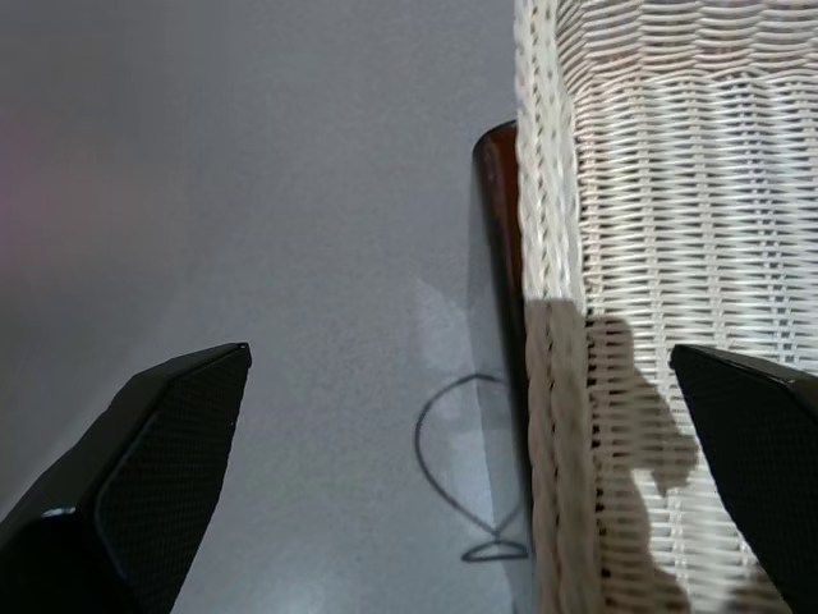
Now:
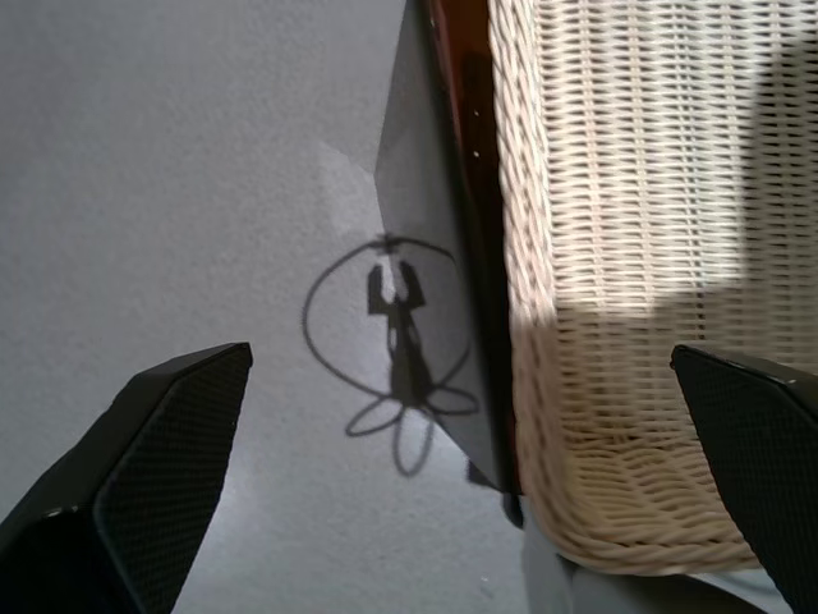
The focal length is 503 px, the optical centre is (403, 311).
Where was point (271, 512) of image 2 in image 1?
out of view
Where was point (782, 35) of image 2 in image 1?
out of view
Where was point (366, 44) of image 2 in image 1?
[465, 190]
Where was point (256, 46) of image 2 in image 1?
[368, 196]
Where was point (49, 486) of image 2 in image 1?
on the gripper
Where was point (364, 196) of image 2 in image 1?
[456, 331]
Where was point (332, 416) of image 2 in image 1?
[408, 560]
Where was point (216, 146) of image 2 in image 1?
[325, 281]
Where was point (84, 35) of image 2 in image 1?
[236, 191]
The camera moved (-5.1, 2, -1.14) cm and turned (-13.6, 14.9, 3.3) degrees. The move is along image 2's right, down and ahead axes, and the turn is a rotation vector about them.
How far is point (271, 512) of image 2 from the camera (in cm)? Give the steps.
Match in image 1: out of view, so can't triangulate
Estimated depth ≈ 63.5 cm
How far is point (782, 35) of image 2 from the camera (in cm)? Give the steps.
Match in image 1: out of view, so can't triangulate
Estimated depth ≈ 25.7 cm
